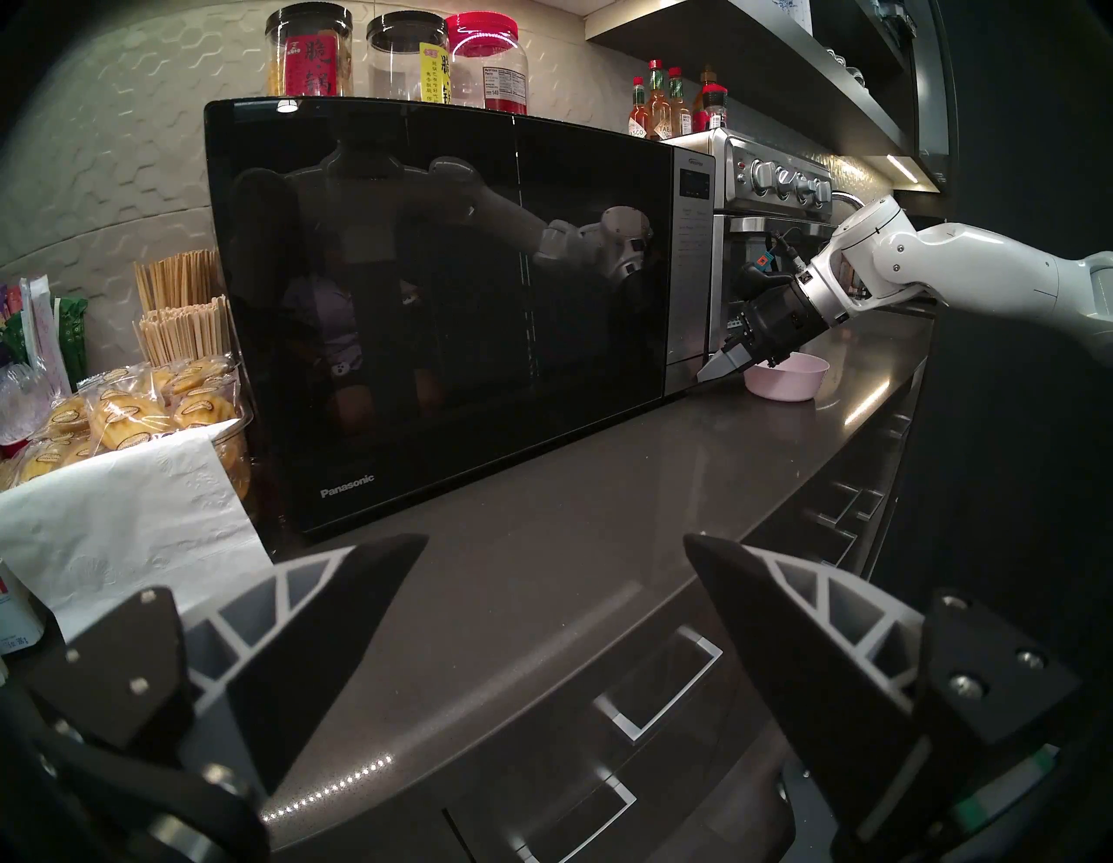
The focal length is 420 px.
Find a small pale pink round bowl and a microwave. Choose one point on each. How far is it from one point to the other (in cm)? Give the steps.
Small pale pink round bowl: pixel (794, 379), depth ≈ 53.1 cm
Microwave: pixel (461, 289), depth ≈ 32.6 cm
Offset across the image ≈ 38.9 cm
Depth offset = 53.1 − 32.6 = 20.5 cm
Distance = √(offset across the image² + depth offset²) = √(38.9² + 20.5²) = 44.0 cm
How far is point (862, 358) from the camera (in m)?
0.76
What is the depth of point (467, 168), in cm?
30.0
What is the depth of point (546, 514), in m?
0.34
